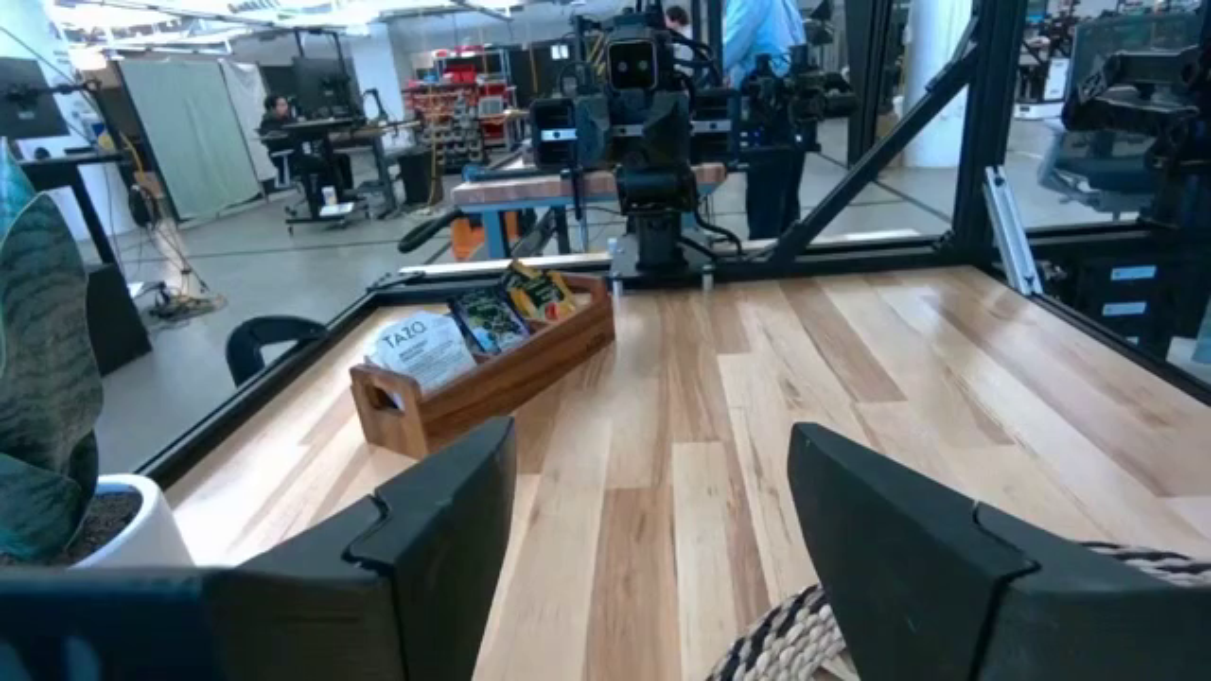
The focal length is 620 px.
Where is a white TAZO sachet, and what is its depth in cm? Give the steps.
Position in the image: (419, 349)
Endpoints: (389, 368), (460, 333)
Apparent size = sqrt((460 - 389)^2 + (368 - 333)^2) = 79 px
Real size: about 6.2 cm
Depth = focal length * real size / apparent size = 620 * 6.2 / 79 = 48.7 cm
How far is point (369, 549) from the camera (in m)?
0.060
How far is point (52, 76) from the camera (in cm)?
328.8
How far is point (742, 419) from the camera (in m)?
0.441
